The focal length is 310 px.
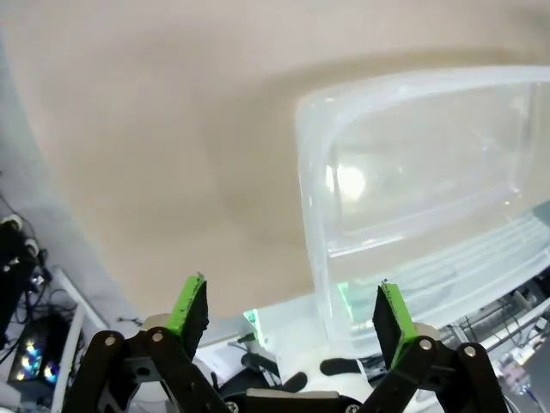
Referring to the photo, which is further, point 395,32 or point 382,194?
point 382,194

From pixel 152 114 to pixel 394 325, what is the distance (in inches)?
7.92

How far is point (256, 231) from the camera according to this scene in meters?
0.28

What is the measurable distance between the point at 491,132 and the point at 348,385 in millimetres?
333

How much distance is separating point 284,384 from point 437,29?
1.389 ft

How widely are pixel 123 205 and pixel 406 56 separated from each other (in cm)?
26.1

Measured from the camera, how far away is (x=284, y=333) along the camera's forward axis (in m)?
0.42

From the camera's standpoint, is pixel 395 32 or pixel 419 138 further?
pixel 419 138

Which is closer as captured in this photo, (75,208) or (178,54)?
(178,54)

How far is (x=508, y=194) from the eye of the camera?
319 mm

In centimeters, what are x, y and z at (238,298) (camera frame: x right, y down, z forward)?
(-3.8, 9.1, 31.6)

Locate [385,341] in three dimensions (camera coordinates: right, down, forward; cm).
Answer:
(4.7, 5.6, 12.0)

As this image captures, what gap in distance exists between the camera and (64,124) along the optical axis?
0.19 meters

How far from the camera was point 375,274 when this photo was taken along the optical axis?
0.34 metres

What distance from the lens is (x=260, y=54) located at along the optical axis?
0.20 metres

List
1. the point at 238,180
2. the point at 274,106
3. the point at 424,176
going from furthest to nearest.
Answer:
the point at 424,176 → the point at 238,180 → the point at 274,106

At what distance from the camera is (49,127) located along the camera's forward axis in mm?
190

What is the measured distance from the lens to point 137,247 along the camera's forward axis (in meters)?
0.26

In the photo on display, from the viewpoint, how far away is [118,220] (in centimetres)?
24.4

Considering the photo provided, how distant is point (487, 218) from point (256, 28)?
0.35 metres

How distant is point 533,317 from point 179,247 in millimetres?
1042

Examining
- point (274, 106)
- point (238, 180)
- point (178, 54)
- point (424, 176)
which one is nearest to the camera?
point (178, 54)

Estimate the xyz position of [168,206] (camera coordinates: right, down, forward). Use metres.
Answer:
(-0.088, -0.003, 0.247)
